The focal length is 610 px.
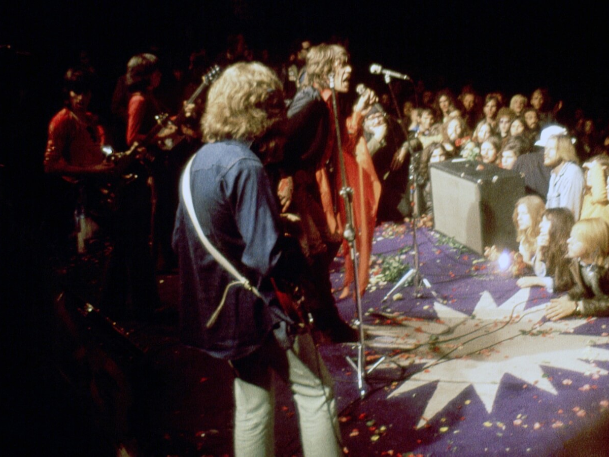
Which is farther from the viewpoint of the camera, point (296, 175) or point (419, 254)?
point (419, 254)

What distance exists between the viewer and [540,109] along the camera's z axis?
7.76m

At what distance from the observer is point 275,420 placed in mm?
3495

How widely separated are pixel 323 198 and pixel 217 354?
2155 millimetres

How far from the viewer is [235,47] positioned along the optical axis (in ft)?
28.3

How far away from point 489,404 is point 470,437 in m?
0.37

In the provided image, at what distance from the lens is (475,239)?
6.11 metres

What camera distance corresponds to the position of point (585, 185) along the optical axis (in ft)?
17.2

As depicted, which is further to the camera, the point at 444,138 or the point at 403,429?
the point at 444,138

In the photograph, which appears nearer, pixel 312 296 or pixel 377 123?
pixel 312 296

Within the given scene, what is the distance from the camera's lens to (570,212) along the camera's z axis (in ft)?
16.3

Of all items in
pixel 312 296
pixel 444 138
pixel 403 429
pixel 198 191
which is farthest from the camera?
pixel 444 138

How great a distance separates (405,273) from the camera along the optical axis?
18.3 ft

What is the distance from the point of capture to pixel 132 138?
15.5ft

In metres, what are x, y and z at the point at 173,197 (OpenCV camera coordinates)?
(-1.17, -0.28, 5.59)

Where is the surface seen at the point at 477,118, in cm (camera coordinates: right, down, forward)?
(256, -163, 890)

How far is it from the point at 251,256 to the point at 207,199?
26 cm

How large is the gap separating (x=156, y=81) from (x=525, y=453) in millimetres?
3806

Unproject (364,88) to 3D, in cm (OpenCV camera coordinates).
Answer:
(41, -97, 422)

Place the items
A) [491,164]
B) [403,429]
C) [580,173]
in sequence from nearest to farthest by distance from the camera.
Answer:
[403,429]
[580,173]
[491,164]

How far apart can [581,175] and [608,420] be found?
2698 mm

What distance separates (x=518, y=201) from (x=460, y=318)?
5.14ft

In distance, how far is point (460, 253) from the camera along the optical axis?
20.7 ft
